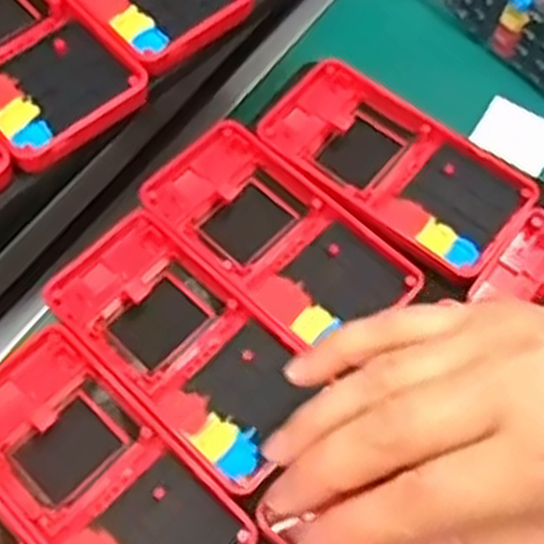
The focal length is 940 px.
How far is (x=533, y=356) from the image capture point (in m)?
0.27

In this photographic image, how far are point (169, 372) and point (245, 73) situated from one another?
22.1 centimetres

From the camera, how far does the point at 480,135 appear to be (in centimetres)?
52.0

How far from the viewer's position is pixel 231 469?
37.3 centimetres

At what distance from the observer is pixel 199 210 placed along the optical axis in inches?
16.92

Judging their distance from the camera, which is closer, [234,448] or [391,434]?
[391,434]

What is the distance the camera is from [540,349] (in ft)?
0.90

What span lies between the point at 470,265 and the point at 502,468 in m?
0.16

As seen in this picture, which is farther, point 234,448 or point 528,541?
point 234,448

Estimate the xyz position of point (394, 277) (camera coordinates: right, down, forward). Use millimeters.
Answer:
(53, 2, 412)

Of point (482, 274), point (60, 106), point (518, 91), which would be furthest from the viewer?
point (518, 91)

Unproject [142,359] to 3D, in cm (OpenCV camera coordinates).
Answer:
(-5.5, 3.7, 40.0)

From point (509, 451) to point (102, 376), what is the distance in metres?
0.18

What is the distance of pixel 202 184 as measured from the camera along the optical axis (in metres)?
0.43

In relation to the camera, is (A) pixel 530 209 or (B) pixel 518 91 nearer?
(A) pixel 530 209

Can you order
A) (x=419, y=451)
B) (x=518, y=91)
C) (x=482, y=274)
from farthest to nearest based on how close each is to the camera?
1. (x=518, y=91)
2. (x=482, y=274)
3. (x=419, y=451)

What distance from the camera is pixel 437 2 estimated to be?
54.3 cm

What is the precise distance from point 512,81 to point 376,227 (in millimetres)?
163

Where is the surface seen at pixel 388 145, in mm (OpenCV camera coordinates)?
(57, -62, 456)

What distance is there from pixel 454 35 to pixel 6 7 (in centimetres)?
26.5

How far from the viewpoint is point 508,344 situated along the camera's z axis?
0.919ft

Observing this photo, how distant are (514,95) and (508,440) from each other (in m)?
0.30

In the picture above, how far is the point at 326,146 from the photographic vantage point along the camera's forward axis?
0.44m
